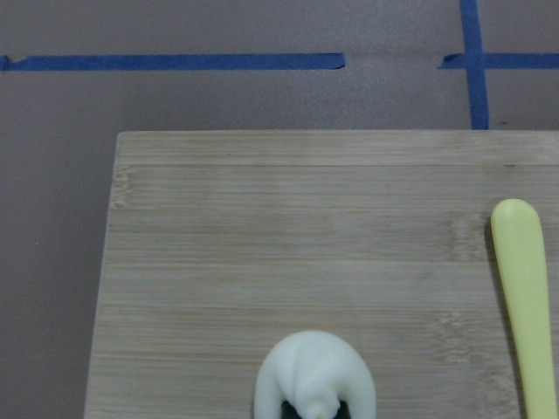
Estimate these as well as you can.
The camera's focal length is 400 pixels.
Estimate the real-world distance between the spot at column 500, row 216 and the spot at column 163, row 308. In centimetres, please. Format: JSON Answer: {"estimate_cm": 15.6}
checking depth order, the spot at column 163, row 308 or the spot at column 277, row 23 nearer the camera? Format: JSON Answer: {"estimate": "spot at column 163, row 308"}
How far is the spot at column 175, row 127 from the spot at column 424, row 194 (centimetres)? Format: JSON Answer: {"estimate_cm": 13.3}
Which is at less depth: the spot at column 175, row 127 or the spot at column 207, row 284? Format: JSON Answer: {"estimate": "spot at column 207, row 284"}
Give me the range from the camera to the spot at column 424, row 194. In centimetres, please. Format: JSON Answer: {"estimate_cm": 19.0}
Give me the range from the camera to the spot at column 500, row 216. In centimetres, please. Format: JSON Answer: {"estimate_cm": 17.9}
